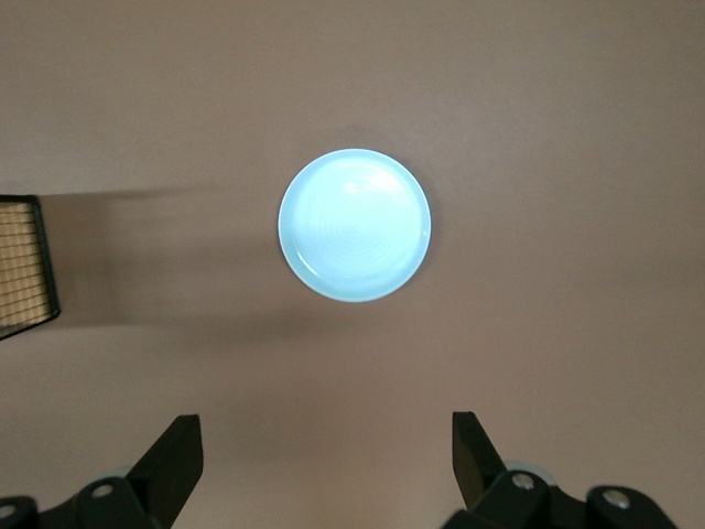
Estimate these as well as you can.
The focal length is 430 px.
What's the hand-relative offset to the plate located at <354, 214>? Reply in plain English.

About 1.3 cm to the right, 8.1 cm up and 36.7 cm forward.

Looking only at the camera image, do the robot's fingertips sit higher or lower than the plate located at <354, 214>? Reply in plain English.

The robot's fingertips are lower in the camera image.

